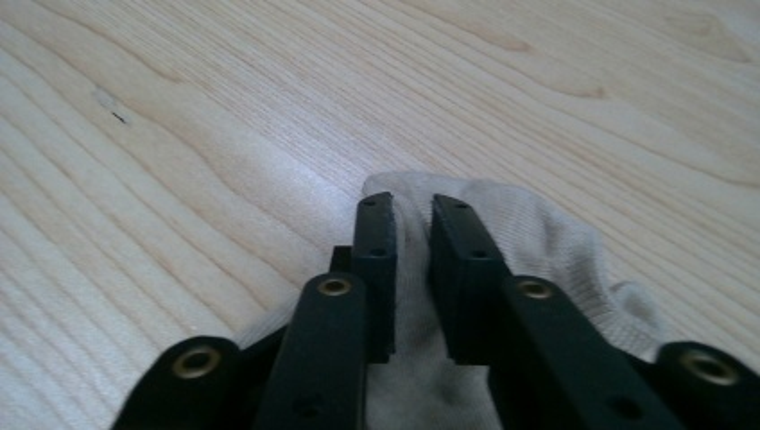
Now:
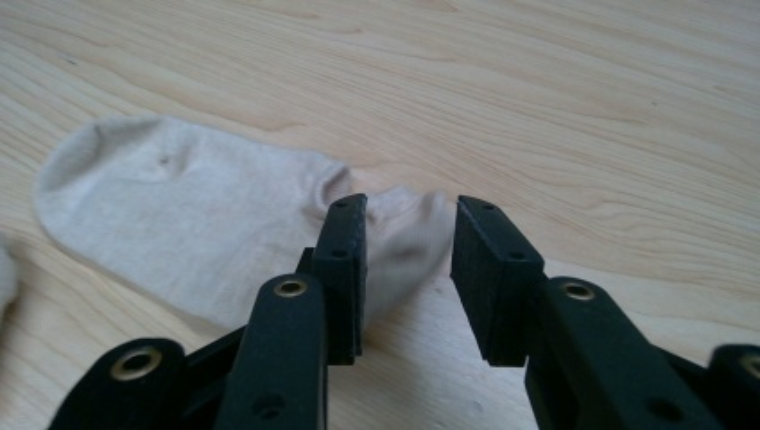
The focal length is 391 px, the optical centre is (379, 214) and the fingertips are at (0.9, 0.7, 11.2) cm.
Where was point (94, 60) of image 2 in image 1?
[156, 113]
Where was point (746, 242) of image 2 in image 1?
out of view
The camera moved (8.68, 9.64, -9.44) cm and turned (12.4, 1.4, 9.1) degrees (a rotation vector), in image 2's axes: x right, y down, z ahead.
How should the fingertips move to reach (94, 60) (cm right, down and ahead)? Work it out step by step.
In image 1: (156, 113)
Lens distortion: small
With the camera's turn undone = (156, 113) rotated by (-12.4, -1.4, -9.1) degrees = (142, 235)
Shift in y = 235 - 60 = 175 px
Pixels from centre = 235 - 214 = 21 px
Depth = (focal length * move down - pixels from centre * move ahead) / shift = (391 * 9.64 - 21 * (-9.44)) / 175 = (3769.24 - (-198.24)) / 175 = 3967.48 / 175 = 22.7 cm
Right of the camera ~ -16.8 cm
Down from the camera ~ -9.1 cm
Offset = (right, down, depth) - fingertips = (-16.8, -9.1, 22.7) - (0.9, 0.7, 11.2) = (-17.7, -9.8, 11.5) cm
Between the fingers? no
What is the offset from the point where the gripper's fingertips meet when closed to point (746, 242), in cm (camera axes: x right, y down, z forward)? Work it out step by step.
In image 1: out of view, so can't triangulate
Depth by eye ~ 17.5 cm
Right of the camera ~ 16.6 cm
Down from the camera ~ 1.3 cm
Offset = (right, down, depth) - fingertips = (16.6, 1.3, 17.5) - (0.9, 0.7, 11.2) = (15.7, 0.6, 6.3) cm
Between the fingers? no
